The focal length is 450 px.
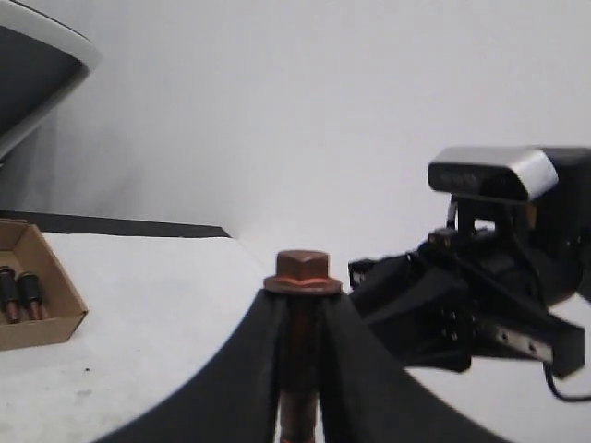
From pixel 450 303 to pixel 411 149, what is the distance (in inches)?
21.15

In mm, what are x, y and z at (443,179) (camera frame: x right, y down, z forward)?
(93, -14, 289)

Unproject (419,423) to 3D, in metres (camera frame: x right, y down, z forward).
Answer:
(0.017, 0.031, 0.063)

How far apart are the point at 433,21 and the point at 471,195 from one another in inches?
21.47

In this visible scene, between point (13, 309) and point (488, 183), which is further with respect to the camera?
point (13, 309)

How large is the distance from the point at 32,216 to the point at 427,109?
60.6 centimetres

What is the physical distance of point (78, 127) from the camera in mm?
1201

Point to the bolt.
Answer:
(302, 275)

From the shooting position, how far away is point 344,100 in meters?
0.817

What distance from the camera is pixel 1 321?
0.440 meters

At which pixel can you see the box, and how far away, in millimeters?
[58, 293], 485 millimeters

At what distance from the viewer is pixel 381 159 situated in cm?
78.5

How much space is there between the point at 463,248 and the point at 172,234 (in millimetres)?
652

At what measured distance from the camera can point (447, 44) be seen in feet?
2.357

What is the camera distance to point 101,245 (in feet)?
2.182

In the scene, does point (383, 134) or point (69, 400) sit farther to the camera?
point (383, 134)

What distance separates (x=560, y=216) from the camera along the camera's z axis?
27.2 centimetres

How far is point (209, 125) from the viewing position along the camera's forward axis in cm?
99.1

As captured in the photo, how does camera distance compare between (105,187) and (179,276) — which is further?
(105,187)
